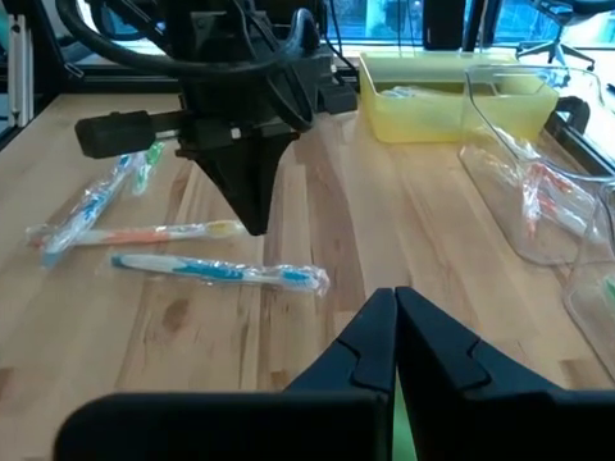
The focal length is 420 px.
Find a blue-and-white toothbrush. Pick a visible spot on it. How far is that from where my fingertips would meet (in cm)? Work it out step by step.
Where the fingertips would meet: at (401, 300), depth ≈ 10.9 cm
Blue-and-white toothbrush: at (294, 277), depth ≈ 35.7 cm
Forward = object depth - fingertip depth = 35.7 - 10.9 = 24.8 cm
Right of the fingertips ≈ -6.8 cm
Down from the fingertips ≈ 2.2 cm
Total distance = √(forward² + right² + down²) = √(24.8² + (-6.8)² + 2.2²) = 25.8 cm
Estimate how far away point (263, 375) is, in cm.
28.7
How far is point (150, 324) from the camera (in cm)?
31.4
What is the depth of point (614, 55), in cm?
366.4
